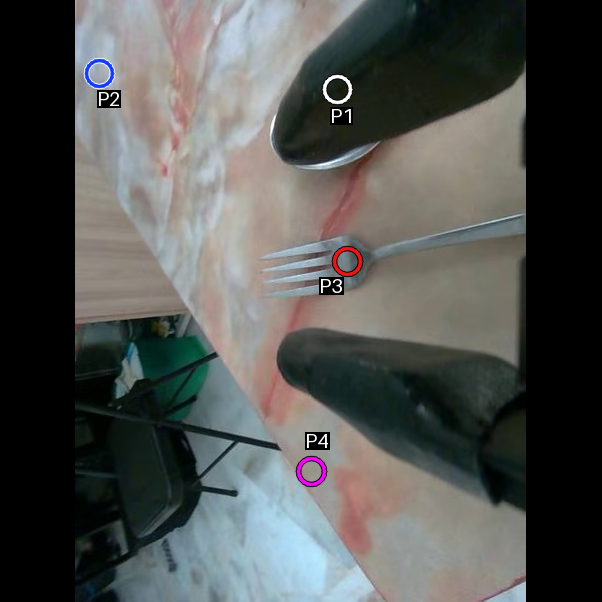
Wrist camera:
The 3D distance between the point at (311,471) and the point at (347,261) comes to 11.0 cm.
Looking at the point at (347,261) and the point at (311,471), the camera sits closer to the point at (347,261).
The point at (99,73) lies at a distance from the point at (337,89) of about 38.1 cm.
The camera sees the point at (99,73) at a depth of 35.1 cm.
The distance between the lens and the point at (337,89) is 7.0 cm.
